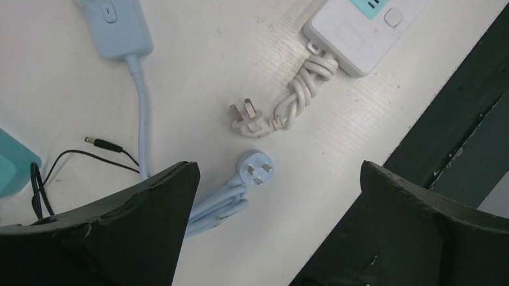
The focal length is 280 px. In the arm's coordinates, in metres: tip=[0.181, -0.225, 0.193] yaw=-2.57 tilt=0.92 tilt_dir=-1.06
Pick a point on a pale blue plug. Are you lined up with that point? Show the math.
Pale blue plug: at (256, 167)
Where the gripper would land if it went straight down: (269, 156)
Gap right in the picture ≈ -0.013 m
Gap up in the picture ≈ -0.011 m
Picture right, in the arm's axes = (cos(yaw), sin(yaw)) = (cos(-2.57), sin(-2.57)) = (-0.841, -0.541)
Picture up, in the arm's axes = (-sin(yaw), cos(yaw)) = (0.541, -0.841)
Move = gap right × picture right + gap up × picture up = -0.013 × (-0.841, -0.541) + (-0.011) × (0.541, -0.841) = (0.005, 0.016) m
Target = tip + move = (0.181, -0.225) + (0.005, 0.016) = (0.186, -0.209) m
Length of the move = √(0.005² + 0.016²) = 0.017 m
Lined up (within 0.02 m)? 0.017 < 0.02, so yes
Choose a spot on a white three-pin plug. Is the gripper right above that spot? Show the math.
White three-pin plug: at (246, 120)
Where the gripper would land if it went straight down: (269, 156)
Gap right in the picture ≈ -0.022 m
Gap up in the picture ≈ 0.036 m
Picture right, in the arm's axes = (cos(yaw), sin(yaw)) = (cos(-2.57), sin(-2.57)) = (-0.841, -0.541)
Picture up, in the arm's axes = (-sin(yaw), cos(yaw)) = (0.541, -0.841)
Move = gap right × picture right + gap up × picture up = -0.022 × (-0.841, -0.541) + 0.036 × (0.541, -0.841) = (0.038, -0.018) m
Target = tip + move = (0.181, -0.225) + (0.038, -0.018) = (0.219, -0.243) m
Length of the move = √(0.038² + (-0.018)²) = 0.042 m
Lined up (within 0.02 m)? 0.042 ≥ 0.02, so no
